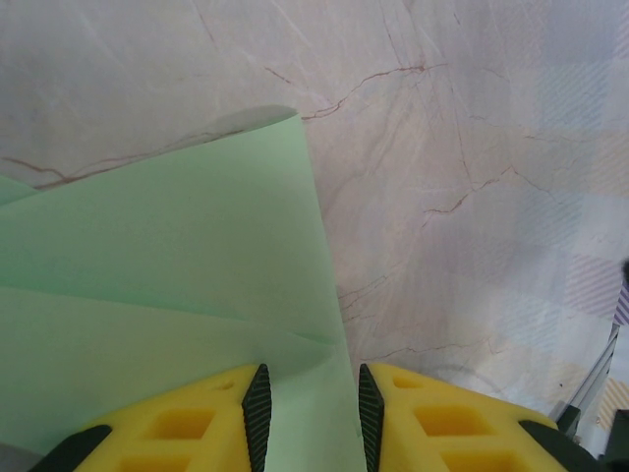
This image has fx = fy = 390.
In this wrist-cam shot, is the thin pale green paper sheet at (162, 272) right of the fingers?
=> no
